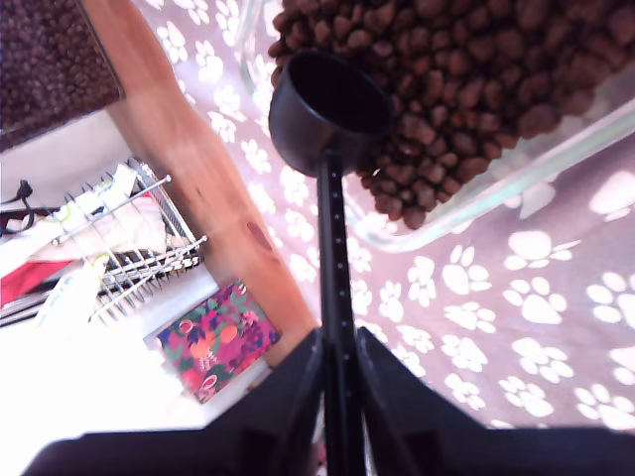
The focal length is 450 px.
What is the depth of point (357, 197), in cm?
29.6
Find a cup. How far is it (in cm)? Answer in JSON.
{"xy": [327, 104], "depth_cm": 17.5}
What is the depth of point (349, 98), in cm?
17.5
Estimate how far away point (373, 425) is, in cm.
10.0
